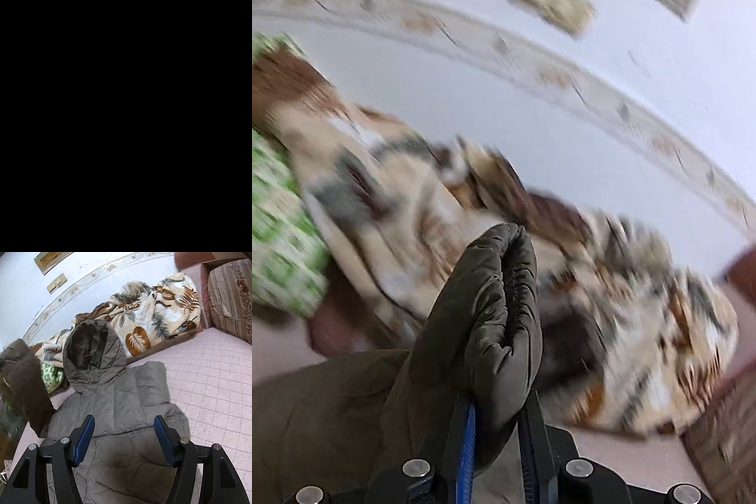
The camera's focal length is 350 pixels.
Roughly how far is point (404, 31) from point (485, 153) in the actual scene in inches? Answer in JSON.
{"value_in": 12.7}
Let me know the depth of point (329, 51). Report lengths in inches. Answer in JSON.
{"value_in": 23.0}
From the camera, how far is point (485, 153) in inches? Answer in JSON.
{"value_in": 24.9}
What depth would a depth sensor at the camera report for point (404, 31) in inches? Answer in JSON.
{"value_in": 23.5}
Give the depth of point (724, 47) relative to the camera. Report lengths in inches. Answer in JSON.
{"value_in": 25.6}
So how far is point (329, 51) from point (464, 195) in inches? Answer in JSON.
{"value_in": 17.5}
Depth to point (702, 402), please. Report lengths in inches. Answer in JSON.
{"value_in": 25.0}
